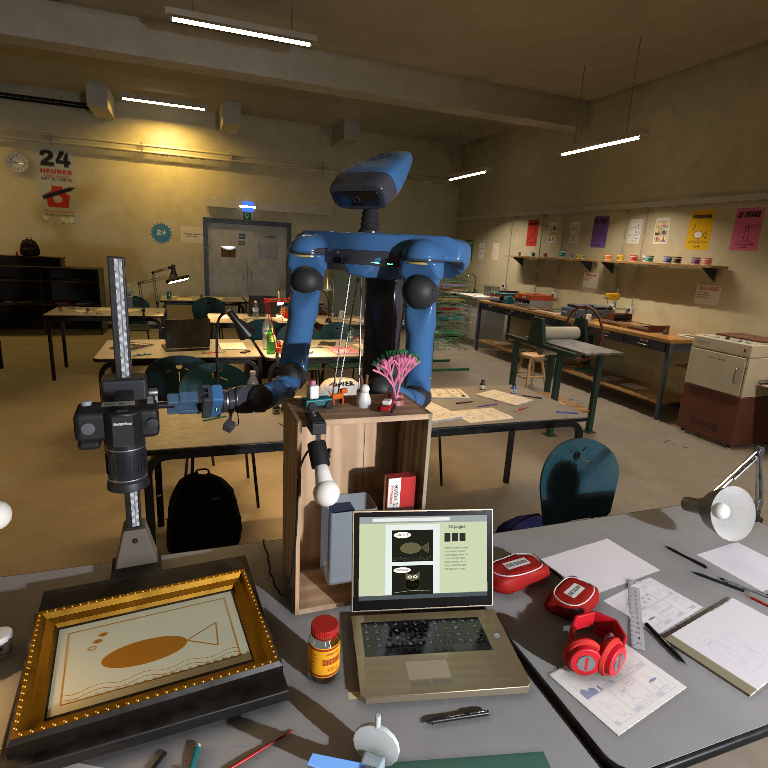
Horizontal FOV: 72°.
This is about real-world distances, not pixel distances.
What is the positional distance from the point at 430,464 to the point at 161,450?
2.342 m

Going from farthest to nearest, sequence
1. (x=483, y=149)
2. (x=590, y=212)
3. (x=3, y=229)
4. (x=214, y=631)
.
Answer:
(x=483, y=149)
(x=3, y=229)
(x=590, y=212)
(x=214, y=631)

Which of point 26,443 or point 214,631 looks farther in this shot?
point 26,443

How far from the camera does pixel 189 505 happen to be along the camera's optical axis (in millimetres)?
2647

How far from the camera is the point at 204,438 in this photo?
2.409 meters

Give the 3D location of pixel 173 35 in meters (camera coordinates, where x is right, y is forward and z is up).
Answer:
(-2.195, 5.498, 3.633)

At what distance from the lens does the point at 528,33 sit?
5.246 meters

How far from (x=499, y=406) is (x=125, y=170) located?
332.87 inches

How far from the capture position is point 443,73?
21.464ft

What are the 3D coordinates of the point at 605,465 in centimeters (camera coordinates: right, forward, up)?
(101.8, 242.4, -37.5)

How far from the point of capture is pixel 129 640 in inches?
44.07

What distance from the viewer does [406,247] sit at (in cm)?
165.3

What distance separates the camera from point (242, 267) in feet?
32.456

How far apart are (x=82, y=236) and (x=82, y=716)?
9.683 m

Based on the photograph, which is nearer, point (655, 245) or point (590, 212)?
point (655, 245)

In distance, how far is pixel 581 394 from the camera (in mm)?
6603

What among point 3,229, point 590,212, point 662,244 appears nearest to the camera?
point 662,244

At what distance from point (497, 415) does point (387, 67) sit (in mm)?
5190

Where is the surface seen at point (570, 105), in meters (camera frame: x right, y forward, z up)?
(2.558, 7.231, 3.819)

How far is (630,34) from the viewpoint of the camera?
513.9cm

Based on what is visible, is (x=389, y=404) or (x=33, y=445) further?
(x=33, y=445)

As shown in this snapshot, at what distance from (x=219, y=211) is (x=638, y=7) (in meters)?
7.148

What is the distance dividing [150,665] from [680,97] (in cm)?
736.4
